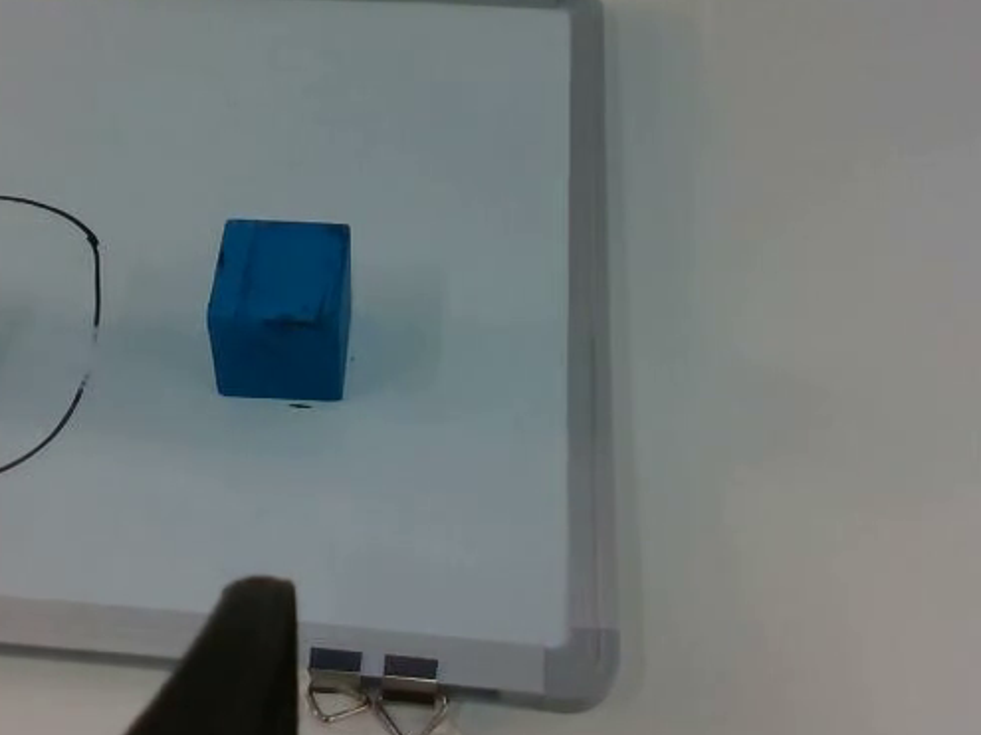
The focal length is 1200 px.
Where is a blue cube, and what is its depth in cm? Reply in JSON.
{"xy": [278, 317], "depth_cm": 44.0}
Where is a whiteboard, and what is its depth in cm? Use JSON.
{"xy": [76, 462], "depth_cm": 46.5}
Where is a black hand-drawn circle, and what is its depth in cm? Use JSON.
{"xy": [8, 199], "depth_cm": 56.1}
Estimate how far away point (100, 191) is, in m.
0.562
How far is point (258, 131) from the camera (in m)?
0.584
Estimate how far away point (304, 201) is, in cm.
55.3
